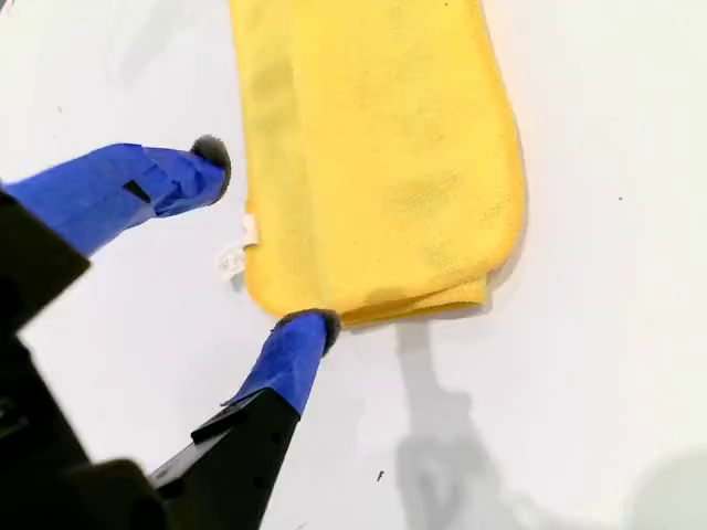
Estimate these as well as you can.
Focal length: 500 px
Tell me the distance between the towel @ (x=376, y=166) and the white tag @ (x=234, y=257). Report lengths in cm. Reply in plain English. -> Looks like 11.4 cm.
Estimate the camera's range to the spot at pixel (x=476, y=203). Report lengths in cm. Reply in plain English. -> About 20.3 cm from the camera.
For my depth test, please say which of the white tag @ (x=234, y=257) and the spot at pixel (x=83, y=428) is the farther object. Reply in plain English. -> My answer is the spot at pixel (x=83, y=428).
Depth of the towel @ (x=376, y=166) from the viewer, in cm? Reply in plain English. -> Maybe 23.1 cm.
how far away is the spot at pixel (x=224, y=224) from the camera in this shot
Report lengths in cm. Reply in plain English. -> That's 31.9 cm.
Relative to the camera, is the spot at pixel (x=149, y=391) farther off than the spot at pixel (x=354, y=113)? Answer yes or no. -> Yes.
